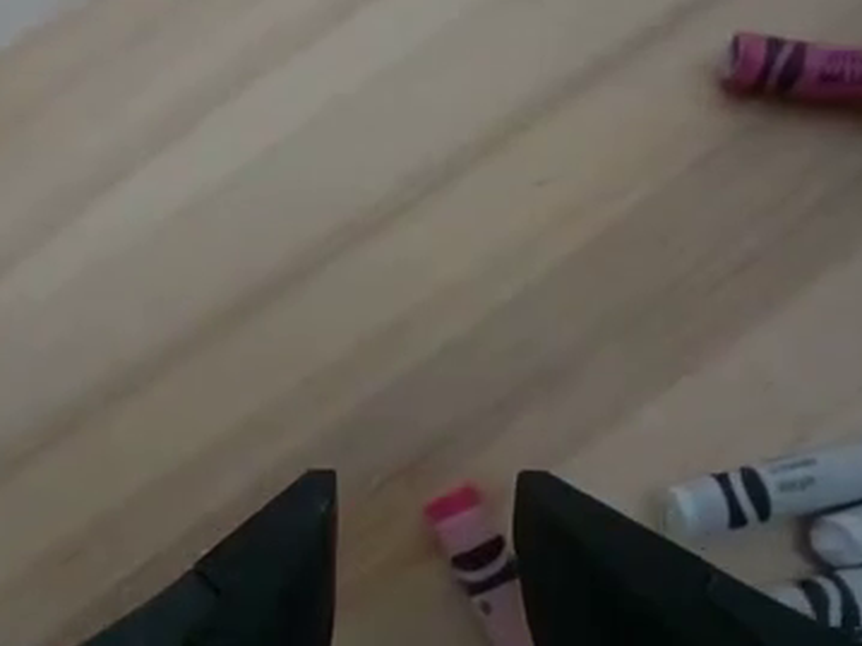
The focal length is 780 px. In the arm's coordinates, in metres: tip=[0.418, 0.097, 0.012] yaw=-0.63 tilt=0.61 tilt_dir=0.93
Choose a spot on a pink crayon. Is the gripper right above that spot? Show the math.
Pink crayon: at (481, 589)
Spot straight below the gripper: (425, 516)
Error right in the picture ~ 0.008 m
Error up in the picture ~ -0.010 m
Picture right, in the arm's axes = (cos(yaw), sin(yaw)) = (cos(-0.63), sin(-0.63)) = (0.808, -0.589)
Picture up, in the arm's axes = (-sin(yaw), cos(yaw)) = (0.589, 0.808)
Move = error right * picture right + error up * picture up = 0.008 * (0.808, -0.589) + (-0.010) * (0.589, 0.808) = (0.001, -0.013) m
Target = tip + move = (0.418, 0.097) + (0.001, -0.013) = (0.419, 0.084) m
Length of the move = sqrt(0.001**2 + (-0.013)**2) = 0.013 m
Lined up (within 0.02 m)? 0.013 < 0.02, so yes
